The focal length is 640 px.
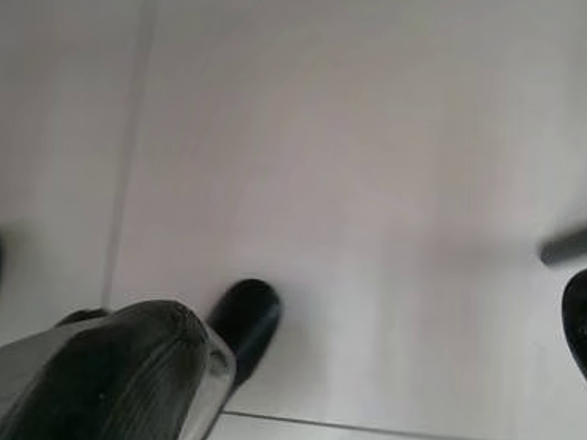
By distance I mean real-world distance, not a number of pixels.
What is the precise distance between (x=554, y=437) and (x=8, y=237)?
1.965ft

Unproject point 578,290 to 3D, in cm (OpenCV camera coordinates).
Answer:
(4.5, 1.1, 9.8)

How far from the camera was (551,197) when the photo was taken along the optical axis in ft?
2.088

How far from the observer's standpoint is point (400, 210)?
0.650 metres

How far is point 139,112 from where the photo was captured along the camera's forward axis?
2.272 feet

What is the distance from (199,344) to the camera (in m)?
0.102

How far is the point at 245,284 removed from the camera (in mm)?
653

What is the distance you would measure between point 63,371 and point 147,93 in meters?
0.654

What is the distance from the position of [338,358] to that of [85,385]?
0.589 m

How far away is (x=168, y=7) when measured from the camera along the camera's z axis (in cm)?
72.0

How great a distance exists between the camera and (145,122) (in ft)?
2.262

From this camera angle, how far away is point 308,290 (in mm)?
651

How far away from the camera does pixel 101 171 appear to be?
686 mm

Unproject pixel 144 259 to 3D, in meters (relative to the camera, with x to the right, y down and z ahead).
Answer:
(-0.153, 0.041, 0.662)

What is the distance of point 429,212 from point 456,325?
11.9 centimetres

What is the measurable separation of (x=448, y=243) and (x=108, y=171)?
364mm

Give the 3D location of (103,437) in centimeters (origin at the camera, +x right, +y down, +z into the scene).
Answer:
(-2.0, 2.2, 6.5)
